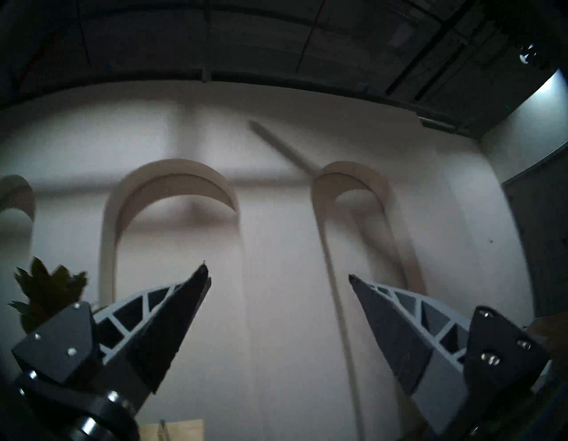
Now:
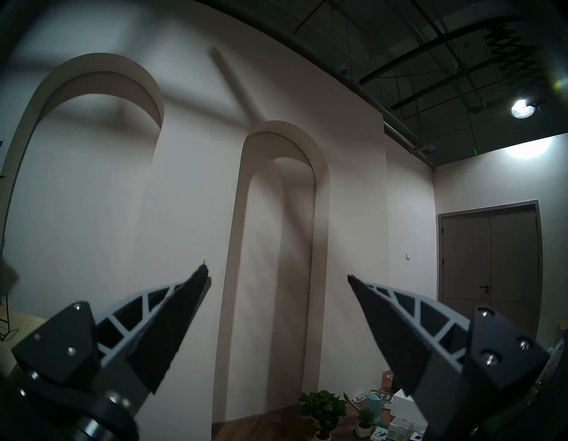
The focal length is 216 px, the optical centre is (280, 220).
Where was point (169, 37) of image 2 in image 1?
[210, 126]
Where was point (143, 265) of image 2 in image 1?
[266, 340]
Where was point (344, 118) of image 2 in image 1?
[384, 132]
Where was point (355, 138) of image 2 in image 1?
[402, 147]
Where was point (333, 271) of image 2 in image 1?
[430, 284]
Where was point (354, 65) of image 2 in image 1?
[363, 72]
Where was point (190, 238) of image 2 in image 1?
[298, 302]
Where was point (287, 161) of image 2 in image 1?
[349, 194]
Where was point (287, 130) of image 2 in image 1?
[339, 167]
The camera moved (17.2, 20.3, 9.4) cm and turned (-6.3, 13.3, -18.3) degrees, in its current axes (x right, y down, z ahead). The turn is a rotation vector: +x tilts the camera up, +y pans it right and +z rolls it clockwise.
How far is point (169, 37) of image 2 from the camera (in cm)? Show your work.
Same point in image 1: (210, 126)
Lens distortion: too large to triangulate
Depth: about 119.7 cm
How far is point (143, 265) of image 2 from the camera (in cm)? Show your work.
Same point in image 1: (266, 340)
Lens distortion: too large to triangulate
Depth: about 100.9 cm
